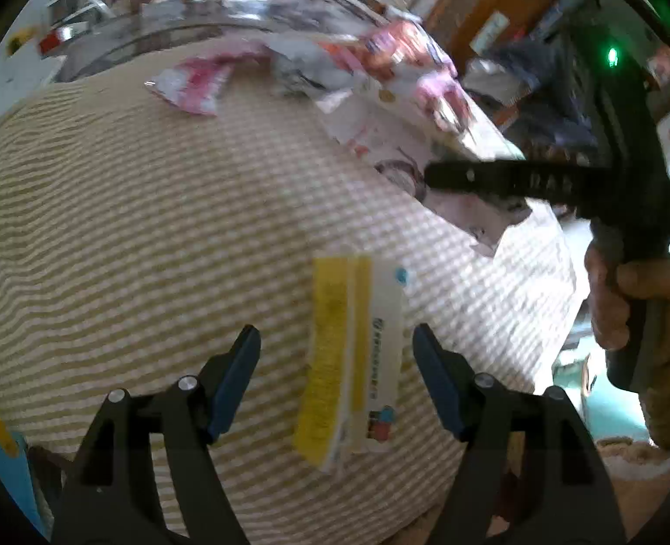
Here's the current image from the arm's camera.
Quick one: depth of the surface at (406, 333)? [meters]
0.183 meters.
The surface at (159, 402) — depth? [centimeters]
6.4 centimeters.
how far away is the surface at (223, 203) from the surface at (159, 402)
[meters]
0.141 meters.
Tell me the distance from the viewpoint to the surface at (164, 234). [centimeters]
15.2 centimeters.
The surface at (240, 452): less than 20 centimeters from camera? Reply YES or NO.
YES.
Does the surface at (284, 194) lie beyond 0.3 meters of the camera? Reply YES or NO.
NO.
